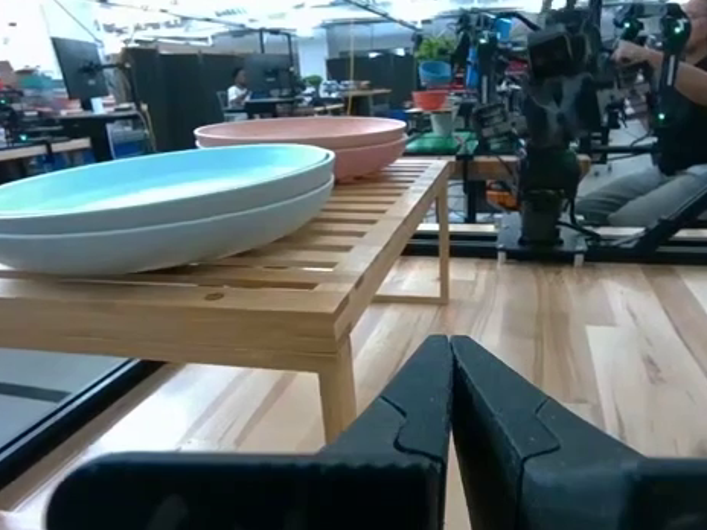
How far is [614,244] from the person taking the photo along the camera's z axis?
0.66 meters

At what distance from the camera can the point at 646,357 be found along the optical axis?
432mm

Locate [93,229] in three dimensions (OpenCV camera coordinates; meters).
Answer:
(-0.104, -0.014, 0.211)

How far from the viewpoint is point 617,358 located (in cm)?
43.5

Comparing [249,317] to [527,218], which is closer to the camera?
[249,317]

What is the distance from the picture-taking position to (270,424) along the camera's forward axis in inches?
15.89

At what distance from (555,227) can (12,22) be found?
4.38m

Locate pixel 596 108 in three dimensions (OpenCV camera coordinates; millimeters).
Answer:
(251, -161, 484)

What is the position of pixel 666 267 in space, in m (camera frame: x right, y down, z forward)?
(0.425, 0.003, 0.623)

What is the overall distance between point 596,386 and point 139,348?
35.6cm

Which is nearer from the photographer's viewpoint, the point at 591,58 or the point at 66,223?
the point at 66,223

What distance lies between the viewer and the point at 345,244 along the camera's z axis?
27.6 centimetres

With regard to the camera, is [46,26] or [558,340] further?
[46,26]

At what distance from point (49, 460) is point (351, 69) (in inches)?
183.04

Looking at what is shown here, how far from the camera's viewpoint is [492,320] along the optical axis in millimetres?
530

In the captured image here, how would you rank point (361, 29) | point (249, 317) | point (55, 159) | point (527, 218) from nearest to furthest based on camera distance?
point (249, 317) < point (527, 218) < point (55, 159) < point (361, 29)

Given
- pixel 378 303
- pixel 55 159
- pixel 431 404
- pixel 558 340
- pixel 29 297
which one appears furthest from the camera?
pixel 55 159

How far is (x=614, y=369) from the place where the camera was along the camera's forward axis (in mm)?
420

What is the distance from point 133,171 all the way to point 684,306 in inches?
22.02

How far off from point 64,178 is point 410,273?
44.4cm

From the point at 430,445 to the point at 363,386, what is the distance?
15.39 inches

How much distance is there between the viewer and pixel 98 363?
1.587 ft

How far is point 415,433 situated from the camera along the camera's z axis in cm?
6.2
